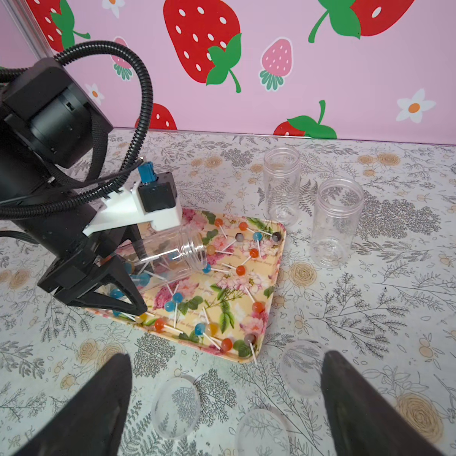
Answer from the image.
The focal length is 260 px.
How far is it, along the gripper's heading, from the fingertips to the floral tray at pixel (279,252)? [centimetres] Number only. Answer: 27.4
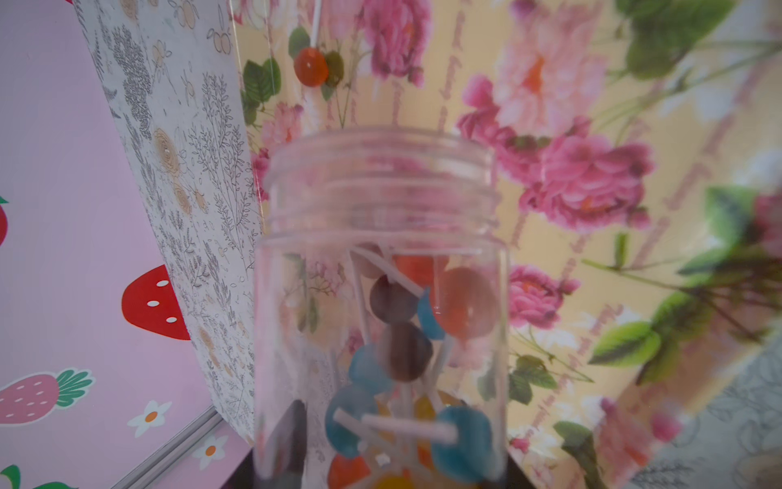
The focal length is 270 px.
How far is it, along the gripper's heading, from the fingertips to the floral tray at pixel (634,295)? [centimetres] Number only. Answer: 1.5
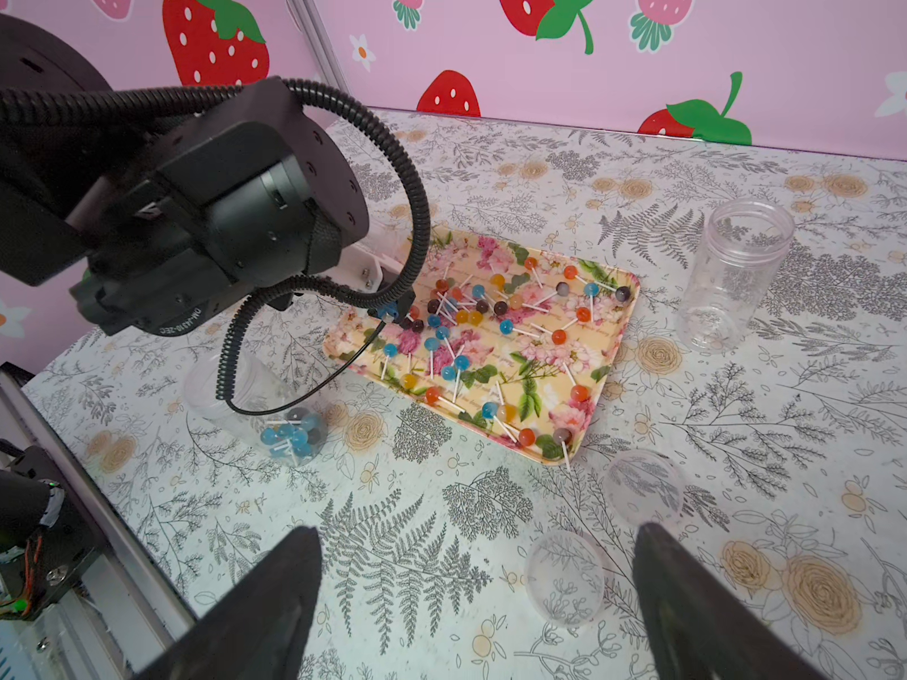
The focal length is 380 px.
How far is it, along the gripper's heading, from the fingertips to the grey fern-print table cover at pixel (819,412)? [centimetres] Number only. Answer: 18.3
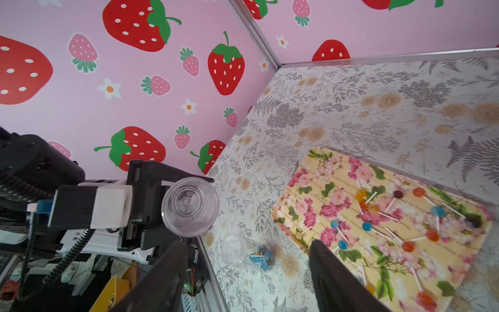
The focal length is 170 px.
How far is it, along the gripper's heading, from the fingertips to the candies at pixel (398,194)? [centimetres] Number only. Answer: 18.7
